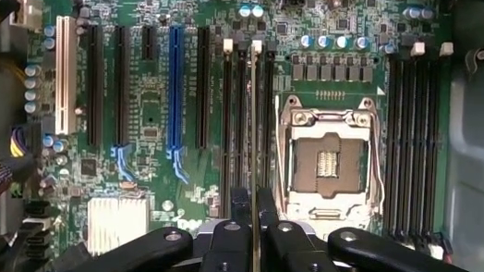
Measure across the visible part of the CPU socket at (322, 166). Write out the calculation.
Actual size ≈ 6.8 cm
Endpoints: (281, 166), (372, 166)
Apparent size = 372 − 281 = 91 px
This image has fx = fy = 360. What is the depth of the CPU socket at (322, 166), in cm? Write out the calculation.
Distance from the camera = focal length × actual size / apparent size = 360 × 6.8 / 91 = 26.9 cm
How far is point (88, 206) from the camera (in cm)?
27.0
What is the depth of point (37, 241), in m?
0.274
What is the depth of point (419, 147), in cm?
27.1
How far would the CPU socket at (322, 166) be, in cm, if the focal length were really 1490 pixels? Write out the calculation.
Distance from the camera = focal length × actual size / apparent size = 1490 × 6.8 / 91 = 111.3 cm
